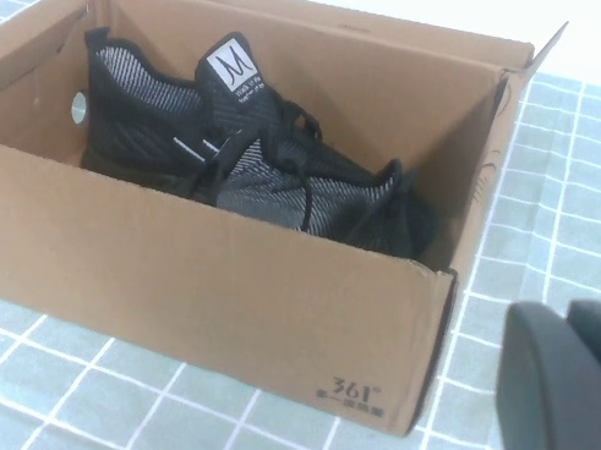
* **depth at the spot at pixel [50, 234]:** 41 cm
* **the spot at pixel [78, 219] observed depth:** 39 cm
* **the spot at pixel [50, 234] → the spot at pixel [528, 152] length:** 41 cm
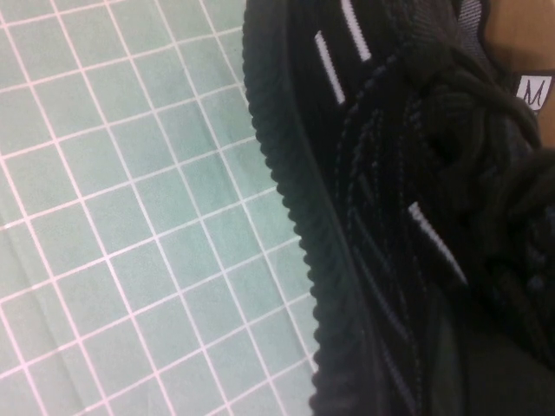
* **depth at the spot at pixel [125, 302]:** 41 cm
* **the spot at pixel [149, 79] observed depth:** 44 cm
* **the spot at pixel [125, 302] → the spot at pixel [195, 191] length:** 11 cm
